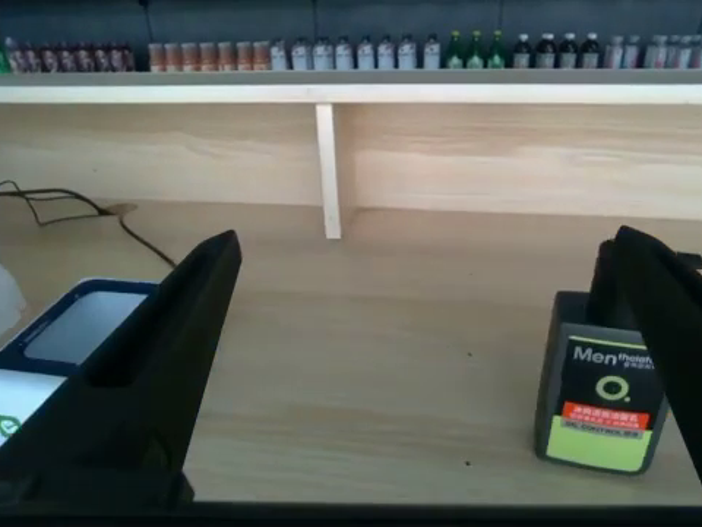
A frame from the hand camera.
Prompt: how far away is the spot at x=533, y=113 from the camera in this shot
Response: About 0.543 m.

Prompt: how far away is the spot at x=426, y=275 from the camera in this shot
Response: About 0.479 m.

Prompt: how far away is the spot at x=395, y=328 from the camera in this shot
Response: About 0.410 m.

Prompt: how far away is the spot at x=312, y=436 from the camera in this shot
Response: About 0.318 m.

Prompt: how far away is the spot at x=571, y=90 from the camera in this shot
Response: About 0.490 m.

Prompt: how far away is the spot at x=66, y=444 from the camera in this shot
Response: About 0.068 m.

